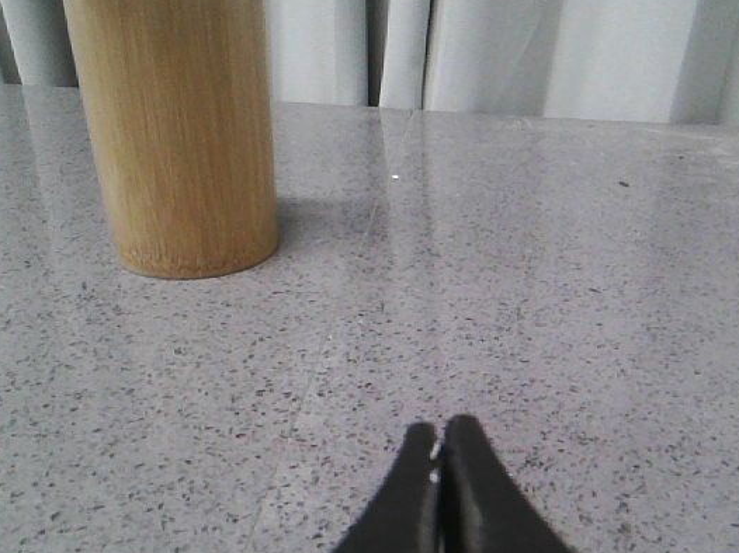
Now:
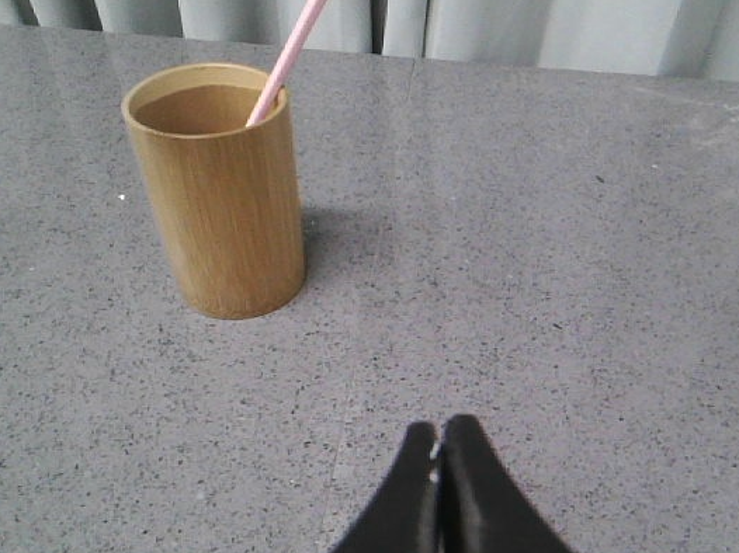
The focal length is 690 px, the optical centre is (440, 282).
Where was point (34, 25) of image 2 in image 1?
[16, 84]
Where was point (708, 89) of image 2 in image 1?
[726, 131]
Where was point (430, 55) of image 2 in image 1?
[429, 107]
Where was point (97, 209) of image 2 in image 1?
[38, 196]
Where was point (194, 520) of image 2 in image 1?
[77, 472]
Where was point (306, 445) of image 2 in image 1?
[260, 393]
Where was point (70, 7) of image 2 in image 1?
[56, 61]
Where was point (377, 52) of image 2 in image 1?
[373, 105]
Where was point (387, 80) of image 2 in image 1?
[382, 121]
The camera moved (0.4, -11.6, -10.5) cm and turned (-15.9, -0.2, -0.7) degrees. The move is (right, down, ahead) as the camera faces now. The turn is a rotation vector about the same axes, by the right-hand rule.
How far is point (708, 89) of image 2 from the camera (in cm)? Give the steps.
In image 1: (726, 131)
Lens distortion: small
Without the rotation = (726, 131) rotated by (15.9, 0.2, 0.7) degrees = (763, -85)
Shift in y = -85 - 89 = -174 px
Pixels from centre = -85 - 282 = -367 px
Depth = (focal length * move down - pixels from centre * move ahead) / shift = (690 * (-11.6) - (-367) * (-10.5)) / (-174) = (-8004 - 3853.5) / (-174) = -11857.5 / (-174) = 68.1 cm
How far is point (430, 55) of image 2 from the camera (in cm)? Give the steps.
In image 1: (429, 107)
Lens distortion: small
Without the rotation = (429, 107) rotated by (15.9, 0.2, 0.7) degrees = (434, -119)
Shift in y = -119 - 55 = -174 px
Pixels from centre = -119 - 282 = -401 px
Depth = (focal length * move down - pixels from centre * move ahead) / shift = (690 * (-11.6) - (-401) * (-10.5)) / (-174) = (-8004 - 4210.5) / (-174) = -12214.5 / (-174) = 70.2 cm
